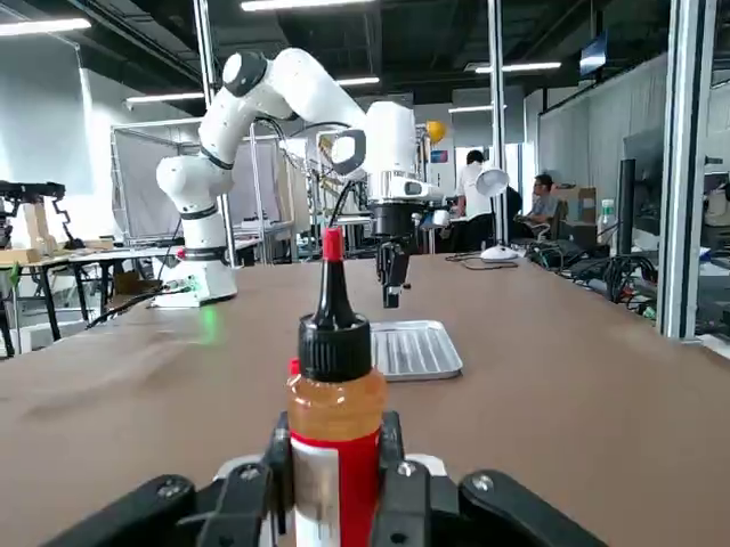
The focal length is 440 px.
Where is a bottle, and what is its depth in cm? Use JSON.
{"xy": [335, 393], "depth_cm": 12.2}
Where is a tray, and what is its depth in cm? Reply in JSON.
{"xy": [412, 350], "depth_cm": 72.4}
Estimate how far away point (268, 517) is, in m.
0.106
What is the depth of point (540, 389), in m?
0.570
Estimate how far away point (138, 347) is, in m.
0.862
